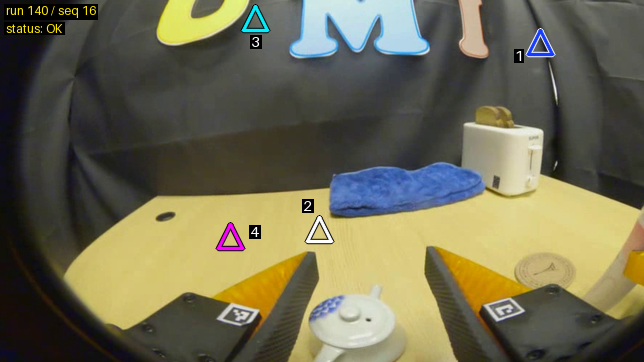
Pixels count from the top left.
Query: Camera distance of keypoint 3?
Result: It's roughly 46.4cm from the lens.
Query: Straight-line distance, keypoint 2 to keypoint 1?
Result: About 99.3cm.
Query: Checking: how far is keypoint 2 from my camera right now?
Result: I'd estimate 43.5cm.
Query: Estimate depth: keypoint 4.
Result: Somewhere near 42.5cm.
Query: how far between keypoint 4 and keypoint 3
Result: roughly 60.9cm
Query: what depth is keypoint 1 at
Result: It's 38.3cm away.
